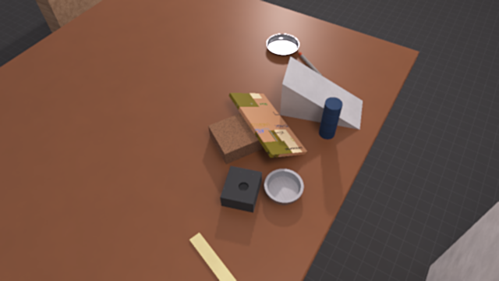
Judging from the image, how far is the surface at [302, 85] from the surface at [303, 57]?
About 164mm.
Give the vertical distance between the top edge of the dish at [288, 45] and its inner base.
About 10mm.
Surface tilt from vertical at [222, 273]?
About 89°.
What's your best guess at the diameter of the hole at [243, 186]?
About 17mm.
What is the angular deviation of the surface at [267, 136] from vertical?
About 63°.
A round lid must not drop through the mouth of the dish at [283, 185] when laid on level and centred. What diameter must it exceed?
About 57mm.
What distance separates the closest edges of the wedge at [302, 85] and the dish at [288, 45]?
About 96mm.
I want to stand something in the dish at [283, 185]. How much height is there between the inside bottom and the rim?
About 13mm.
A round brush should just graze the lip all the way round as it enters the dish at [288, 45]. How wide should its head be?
About 74mm.
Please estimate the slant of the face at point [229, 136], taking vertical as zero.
About 90°.
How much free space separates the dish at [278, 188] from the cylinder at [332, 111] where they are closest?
About 106mm.
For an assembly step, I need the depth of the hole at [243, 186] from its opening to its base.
About 6mm.
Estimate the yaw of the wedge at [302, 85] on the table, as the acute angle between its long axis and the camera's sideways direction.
About 15°.
